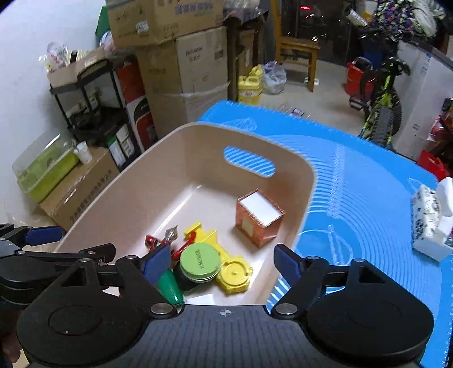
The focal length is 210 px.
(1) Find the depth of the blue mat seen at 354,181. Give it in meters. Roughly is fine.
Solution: 0.37 meters
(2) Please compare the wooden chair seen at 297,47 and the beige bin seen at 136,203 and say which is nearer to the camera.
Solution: The beige bin
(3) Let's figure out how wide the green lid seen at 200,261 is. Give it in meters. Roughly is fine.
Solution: 0.05 meters
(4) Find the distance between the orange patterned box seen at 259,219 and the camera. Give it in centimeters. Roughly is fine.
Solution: 26 centimeters
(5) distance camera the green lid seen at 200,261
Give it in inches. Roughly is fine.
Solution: 9 inches
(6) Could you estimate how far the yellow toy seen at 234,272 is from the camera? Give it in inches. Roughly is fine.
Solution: 10 inches
